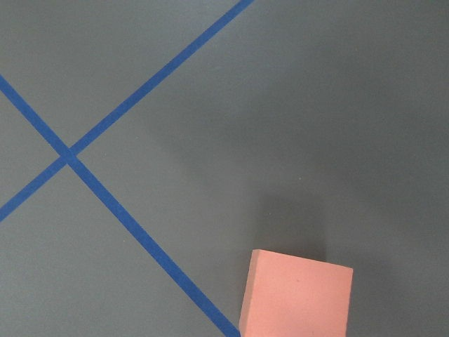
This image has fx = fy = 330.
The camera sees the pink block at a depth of 20.7 cm.
